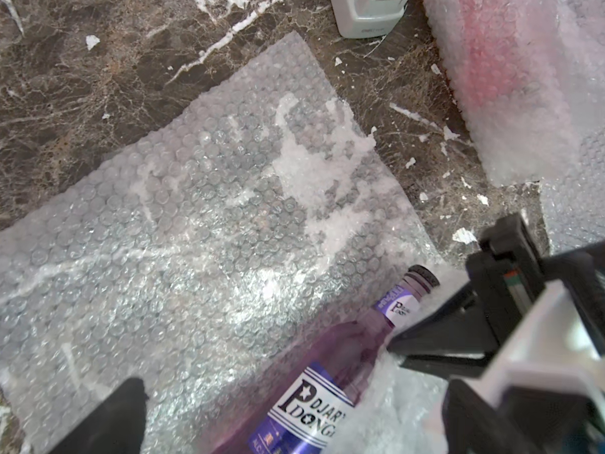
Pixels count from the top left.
Input: I need the approach-axis distance from the fingertips to the bubble wrap roll at pixel (245,228). (Unit: inches) Digits only.
Output: 6.5
Input: lateral offset of the bubble wrap roll at pixel (245,228) from the gripper fingers in inches?
Output: 1.5 to the left
